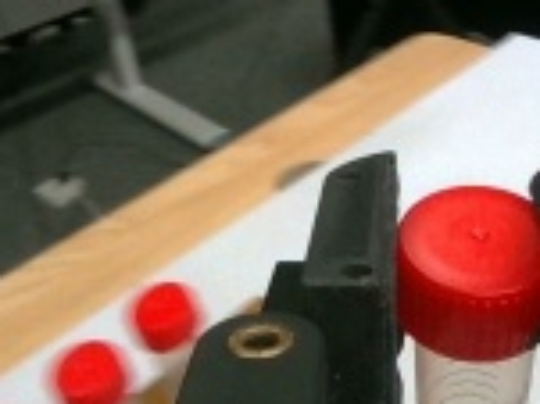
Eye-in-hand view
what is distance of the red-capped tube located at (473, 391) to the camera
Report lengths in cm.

about 9.2 centimetres

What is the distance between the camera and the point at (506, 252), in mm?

about 85 millimetres

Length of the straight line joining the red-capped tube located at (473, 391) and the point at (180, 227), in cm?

about 45.0 centimetres

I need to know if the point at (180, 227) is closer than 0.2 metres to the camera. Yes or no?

no

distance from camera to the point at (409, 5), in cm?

about 161.8 centimetres

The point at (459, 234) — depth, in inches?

about 3.5 inches

